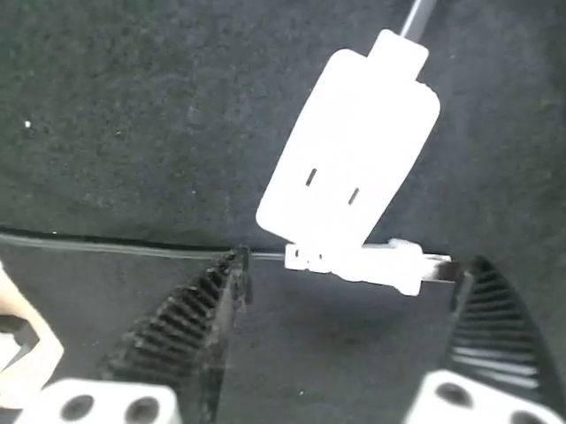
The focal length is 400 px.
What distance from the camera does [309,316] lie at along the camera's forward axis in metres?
0.150

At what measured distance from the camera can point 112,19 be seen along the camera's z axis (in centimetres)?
10.9

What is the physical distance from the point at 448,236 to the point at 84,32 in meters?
0.123

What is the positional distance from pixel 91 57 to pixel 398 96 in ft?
0.279

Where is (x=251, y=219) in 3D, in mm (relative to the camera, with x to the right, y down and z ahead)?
(-9, 4, 133)

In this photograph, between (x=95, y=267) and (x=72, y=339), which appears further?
(x=72, y=339)

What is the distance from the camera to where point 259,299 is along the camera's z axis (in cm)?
14.9

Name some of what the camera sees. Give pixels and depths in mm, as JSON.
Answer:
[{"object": "white plastic outlet socket", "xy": [354, 169], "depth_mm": 99}, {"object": "black table", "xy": [107, 106], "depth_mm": 121}, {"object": "small white two-prong plug", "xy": [363, 261], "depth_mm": 124}]

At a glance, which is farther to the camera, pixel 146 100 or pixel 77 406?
pixel 146 100

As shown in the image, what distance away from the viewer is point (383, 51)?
91mm

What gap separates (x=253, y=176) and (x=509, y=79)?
0.074 m

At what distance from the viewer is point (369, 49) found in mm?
104

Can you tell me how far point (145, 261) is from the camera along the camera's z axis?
0.485 feet

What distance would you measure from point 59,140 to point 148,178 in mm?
30

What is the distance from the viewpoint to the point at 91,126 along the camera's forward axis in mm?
125

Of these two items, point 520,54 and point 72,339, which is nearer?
point 520,54

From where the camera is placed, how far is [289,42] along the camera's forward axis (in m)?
0.106

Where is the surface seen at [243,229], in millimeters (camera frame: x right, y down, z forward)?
(-12, 8, 135)
